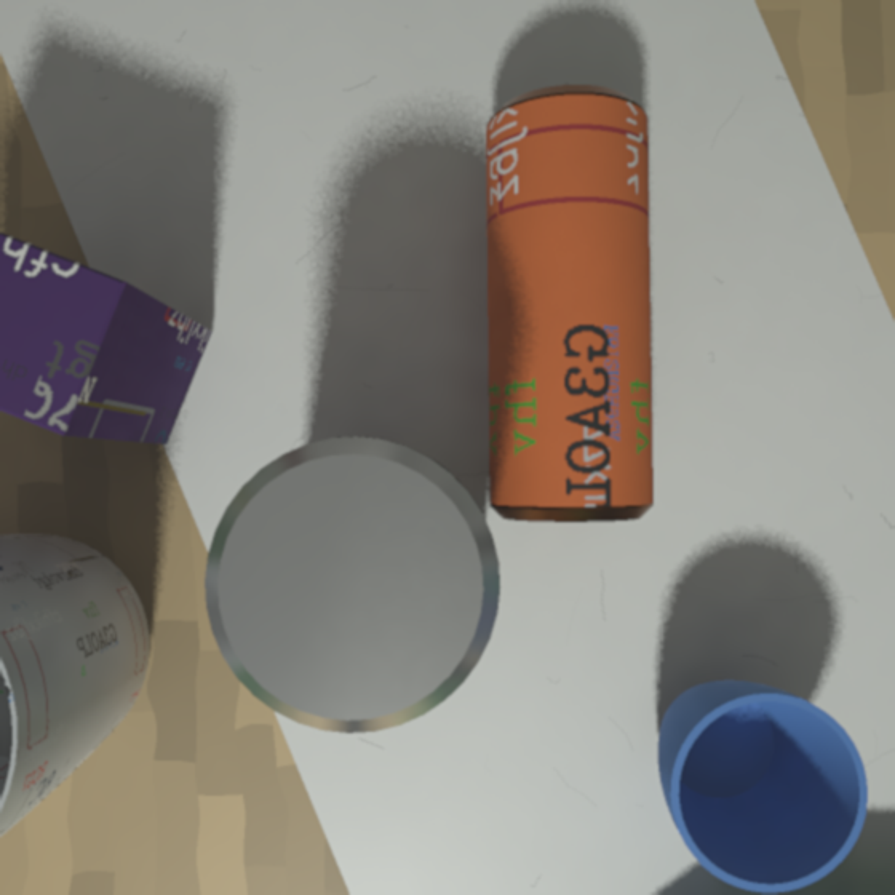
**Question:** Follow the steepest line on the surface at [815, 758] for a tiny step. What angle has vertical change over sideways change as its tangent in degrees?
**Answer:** about 80°

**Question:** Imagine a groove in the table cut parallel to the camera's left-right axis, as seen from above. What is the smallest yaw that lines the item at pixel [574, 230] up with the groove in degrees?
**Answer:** about 89°

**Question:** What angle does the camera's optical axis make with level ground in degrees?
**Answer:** about 89°

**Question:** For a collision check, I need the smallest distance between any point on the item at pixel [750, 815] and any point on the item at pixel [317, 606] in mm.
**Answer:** about 75 mm

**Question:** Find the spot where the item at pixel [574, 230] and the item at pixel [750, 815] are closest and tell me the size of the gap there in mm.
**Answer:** about 59 mm

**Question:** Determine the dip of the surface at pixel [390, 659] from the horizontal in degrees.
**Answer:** about 0°

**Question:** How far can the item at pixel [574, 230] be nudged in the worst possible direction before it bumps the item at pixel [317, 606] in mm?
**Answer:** about 5 mm

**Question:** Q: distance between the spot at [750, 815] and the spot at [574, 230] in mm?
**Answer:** about 204 mm

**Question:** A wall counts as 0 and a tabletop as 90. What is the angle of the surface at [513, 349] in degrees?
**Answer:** about 42°

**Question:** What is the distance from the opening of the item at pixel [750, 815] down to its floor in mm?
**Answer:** about 47 mm

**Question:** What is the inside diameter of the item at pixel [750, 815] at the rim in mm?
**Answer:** about 54 mm

